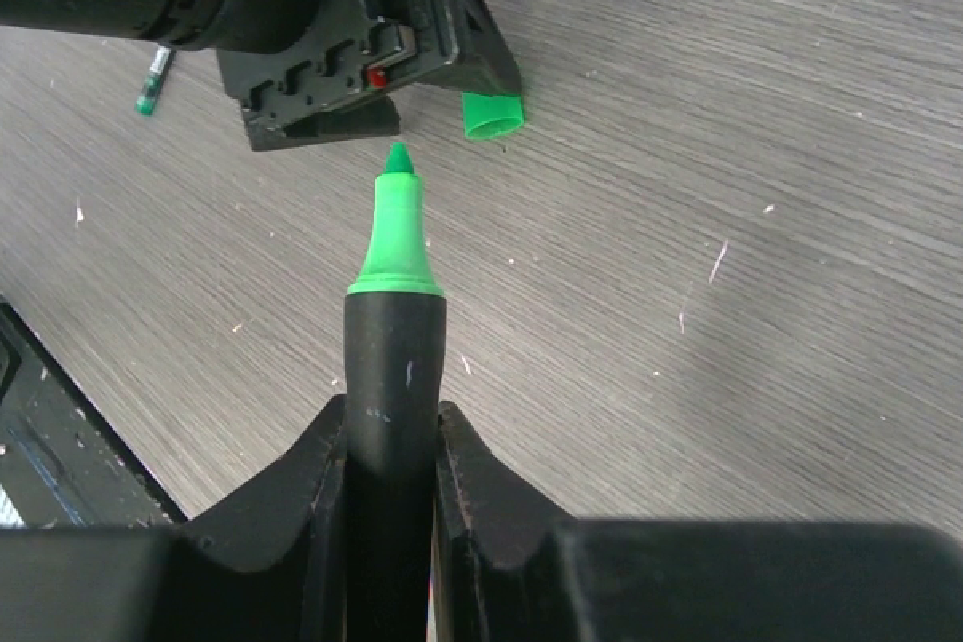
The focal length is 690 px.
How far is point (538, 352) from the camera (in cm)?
29.7
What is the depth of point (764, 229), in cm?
25.2
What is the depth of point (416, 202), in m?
0.12
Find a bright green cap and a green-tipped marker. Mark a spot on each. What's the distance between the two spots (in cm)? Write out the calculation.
Bright green cap: pixel (494, 114), depth ~ 30.3 cm
Green-tipped marker: pixel (395, 297), depth ~ 10.7 cm
Gap in the image plane ~ 9.9 cm
Depth gap = 30.3 - 10.7 = 19.6 cm
Straight-line distance = sqrt(gap in the image plane**2 + depth gap**2) = sqrt(9.9**2 + 19.6**2) = 22.0 cm
